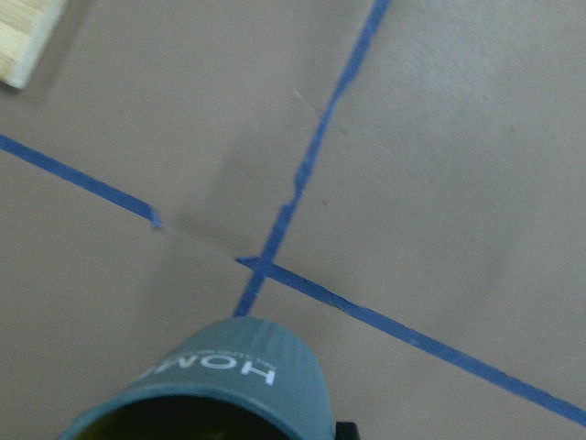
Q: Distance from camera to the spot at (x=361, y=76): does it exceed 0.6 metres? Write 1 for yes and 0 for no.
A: 0
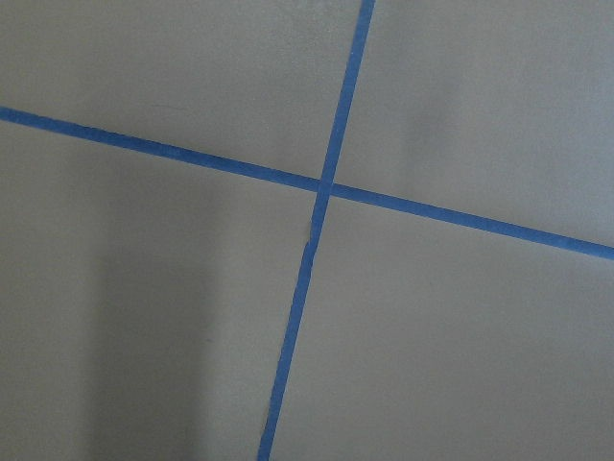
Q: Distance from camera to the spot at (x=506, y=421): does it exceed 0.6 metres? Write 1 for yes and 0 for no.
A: 0
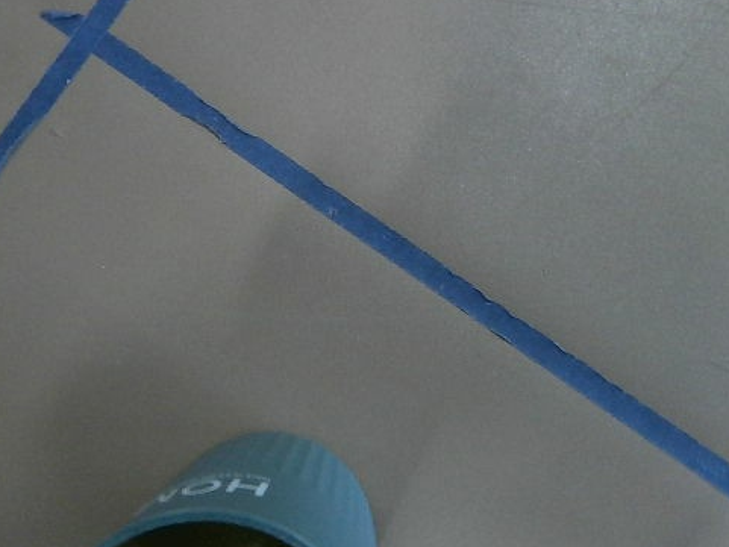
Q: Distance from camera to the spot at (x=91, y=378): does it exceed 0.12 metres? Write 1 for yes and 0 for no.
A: 1
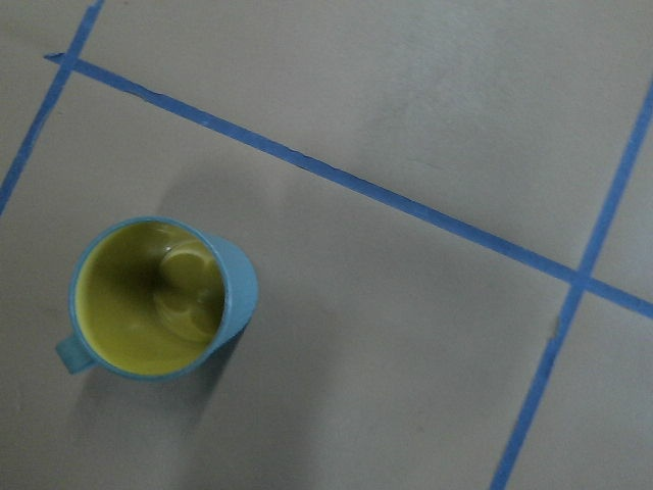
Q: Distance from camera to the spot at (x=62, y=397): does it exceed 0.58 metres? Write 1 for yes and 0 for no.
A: 0
